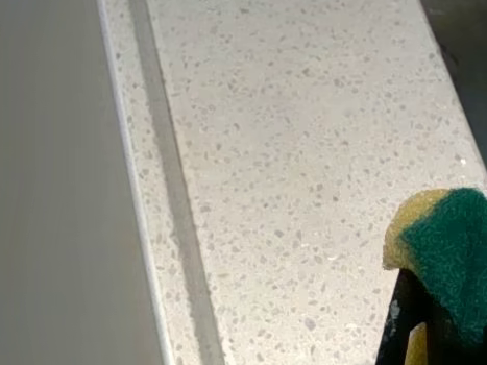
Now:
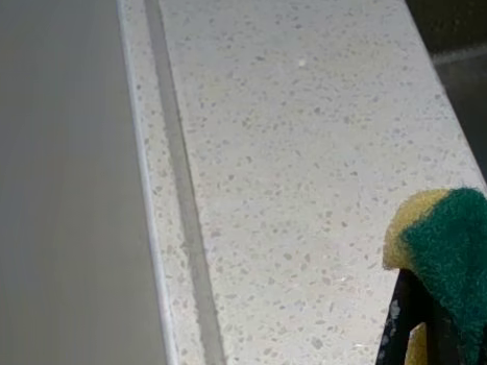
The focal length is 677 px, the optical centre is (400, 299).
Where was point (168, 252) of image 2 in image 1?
[158, 242]
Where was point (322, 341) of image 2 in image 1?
[315, 322]
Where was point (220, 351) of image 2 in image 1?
[214, 335]
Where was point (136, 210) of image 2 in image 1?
[122, 202]
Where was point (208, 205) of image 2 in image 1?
[196, 178]
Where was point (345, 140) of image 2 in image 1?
[335, 105]
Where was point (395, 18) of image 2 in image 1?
out of view
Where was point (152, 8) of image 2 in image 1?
out of view
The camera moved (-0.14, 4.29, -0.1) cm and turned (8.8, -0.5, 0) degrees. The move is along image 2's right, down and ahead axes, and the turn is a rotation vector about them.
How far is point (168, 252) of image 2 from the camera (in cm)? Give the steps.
Match in image 1: (158, 242)
Lens distortion: small
Corrected for the turn = (158, 242) rotated by (-8.8, 0.5, 0) degrees = (165, 346)
Parallax in y = 346 - 252 = 94 px
Pixels from centre = 346 - 299 = 47 px
Depth = (focal length * move down - pixels from centre * move ahead) / parallax = (677 * 4.29 - 47 * (-0.1)) / 94 = (2904.33 - (-4.7)) / 94 = 2909.03 / 94 = 30.9 cm
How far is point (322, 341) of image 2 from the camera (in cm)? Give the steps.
Match in image 1: (315, 322)
Lens distortion: small
Corrected for the turn = (315, 322) rotated by (-8.8, 0.5, 0) degrees = (320, 427)
Parallax in y = 427 - 341 = 86 px
Pixels from centre = 427 - 299 = 128 px
Depth = (focal length * move down - pixels from centre * move ahead) / parallax = (677 * 4.29 - 128 * (-0.1)) / 86 = (2904.33 - (-12.8)) / 86 = 2917.13 / 86 = 33.9 cm
